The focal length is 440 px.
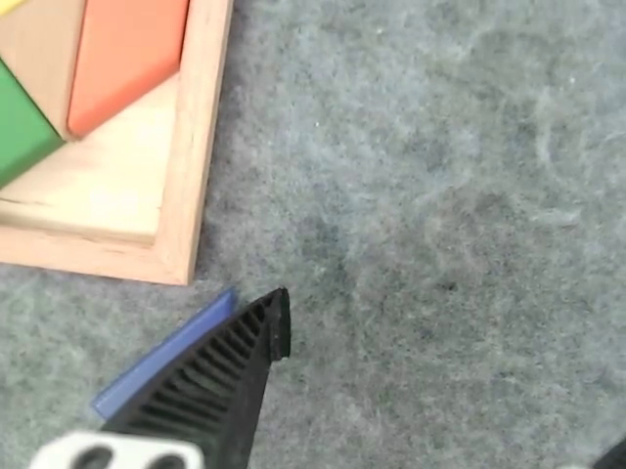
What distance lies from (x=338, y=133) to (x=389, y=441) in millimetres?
98

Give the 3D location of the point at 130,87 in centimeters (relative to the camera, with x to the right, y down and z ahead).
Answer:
(-4.9, -3.9, 12.4)

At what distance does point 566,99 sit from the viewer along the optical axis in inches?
5.68

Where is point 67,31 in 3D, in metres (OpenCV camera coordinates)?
(-0.065, -0.053, 0.120)

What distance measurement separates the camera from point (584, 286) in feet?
0.482

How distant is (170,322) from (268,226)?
4.1 centimetres

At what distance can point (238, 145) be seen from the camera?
136 millimetres

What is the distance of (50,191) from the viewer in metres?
0.128

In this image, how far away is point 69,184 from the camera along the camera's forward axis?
12.9cm

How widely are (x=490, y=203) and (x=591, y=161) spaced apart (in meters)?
0.037

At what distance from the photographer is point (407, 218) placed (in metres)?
0.141

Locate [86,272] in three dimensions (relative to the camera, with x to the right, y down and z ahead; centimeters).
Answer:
(-6.1, 1.2, 12.3)

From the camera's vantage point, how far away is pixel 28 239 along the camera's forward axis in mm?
122

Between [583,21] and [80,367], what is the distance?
0.190m

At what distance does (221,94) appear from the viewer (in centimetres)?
13.5

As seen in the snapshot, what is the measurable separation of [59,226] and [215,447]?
0.085 metres

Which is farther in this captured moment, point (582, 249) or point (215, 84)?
point (582, 249)

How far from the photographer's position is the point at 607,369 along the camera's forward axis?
148 mm

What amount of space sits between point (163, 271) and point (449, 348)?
0.300 feet
